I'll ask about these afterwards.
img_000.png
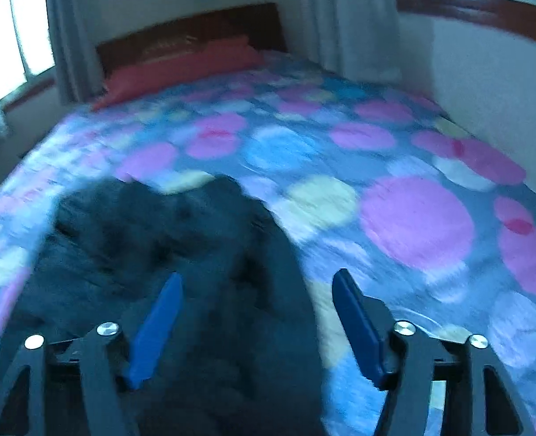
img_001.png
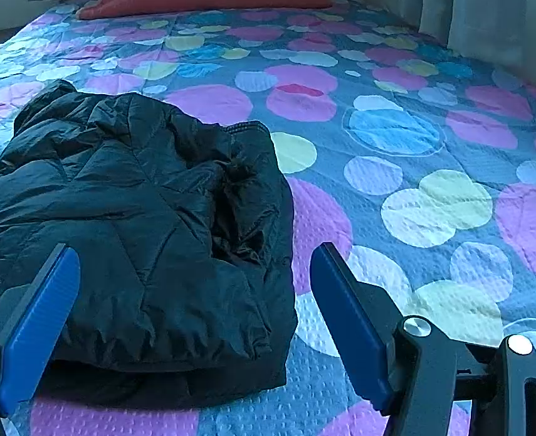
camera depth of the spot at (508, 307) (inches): 12.3
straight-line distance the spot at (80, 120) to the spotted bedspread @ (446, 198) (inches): 16.4
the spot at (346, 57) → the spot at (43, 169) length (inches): 28.5
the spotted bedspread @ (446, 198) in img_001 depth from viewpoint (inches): 17.0
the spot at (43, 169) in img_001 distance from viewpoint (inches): 10.8
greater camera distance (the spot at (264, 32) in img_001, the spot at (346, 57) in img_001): spot at (264, 32) in img_001
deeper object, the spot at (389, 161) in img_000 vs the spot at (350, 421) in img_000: spot at (389, 161) in img_000
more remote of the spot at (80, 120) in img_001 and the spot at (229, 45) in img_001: spot at (229, 45) in img_001
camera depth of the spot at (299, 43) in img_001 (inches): 34.2
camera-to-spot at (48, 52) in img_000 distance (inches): 49.0
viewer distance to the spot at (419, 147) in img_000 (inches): 17.3
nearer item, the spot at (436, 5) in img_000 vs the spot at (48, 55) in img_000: spot at (436, 5) in img_000
